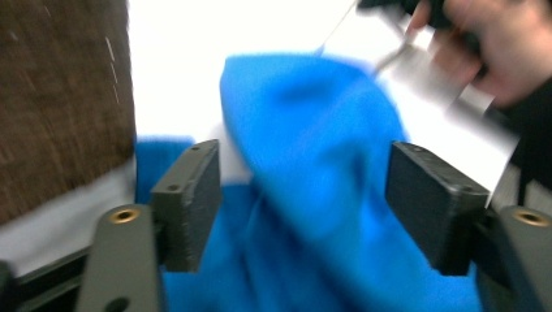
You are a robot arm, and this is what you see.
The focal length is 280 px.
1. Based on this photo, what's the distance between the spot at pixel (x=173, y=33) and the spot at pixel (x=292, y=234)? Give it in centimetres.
About 22.1 centimetres apart.
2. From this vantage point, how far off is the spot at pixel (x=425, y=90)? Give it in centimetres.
It's roughly 33.0 centimetres from the lens.
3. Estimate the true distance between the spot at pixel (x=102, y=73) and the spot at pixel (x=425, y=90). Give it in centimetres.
Roughly 33.2 centimetres.
